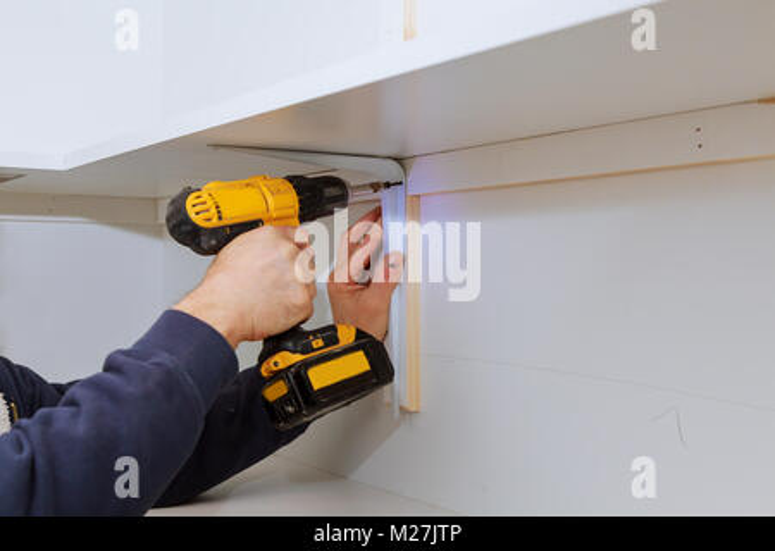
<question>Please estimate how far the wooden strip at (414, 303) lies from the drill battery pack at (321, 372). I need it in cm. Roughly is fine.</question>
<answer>13 cm</answer>
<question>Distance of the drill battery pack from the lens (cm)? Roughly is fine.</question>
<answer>The camera is 93 cm from the drill battery pack.</answer>
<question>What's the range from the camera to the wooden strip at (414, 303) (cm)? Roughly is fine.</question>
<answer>Roughly 102 cm from the viewpoint.</answer>
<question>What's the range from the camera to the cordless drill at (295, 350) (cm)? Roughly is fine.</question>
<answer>Roughly 94 cm.</answer>
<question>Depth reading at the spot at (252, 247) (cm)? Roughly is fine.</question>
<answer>About 86 cm.</answer>
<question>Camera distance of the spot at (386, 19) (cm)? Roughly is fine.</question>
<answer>100 cm.</answer>
